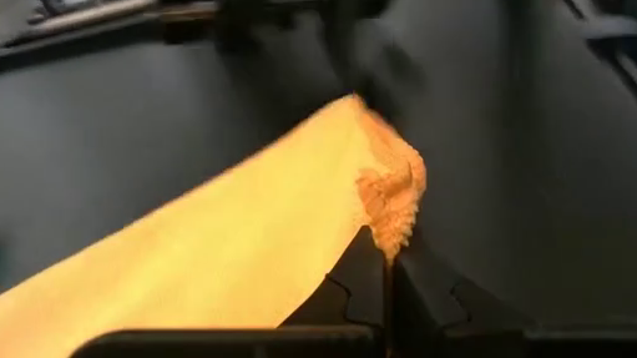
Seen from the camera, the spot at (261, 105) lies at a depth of 33.7 cm.
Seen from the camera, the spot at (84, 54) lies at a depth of 55.9 cm.
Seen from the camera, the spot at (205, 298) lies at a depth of 18.8 cm.
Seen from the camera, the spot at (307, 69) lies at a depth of 35.2 cm.
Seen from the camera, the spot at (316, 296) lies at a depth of 6.8 cm.
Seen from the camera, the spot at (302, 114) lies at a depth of 31.0 cm.
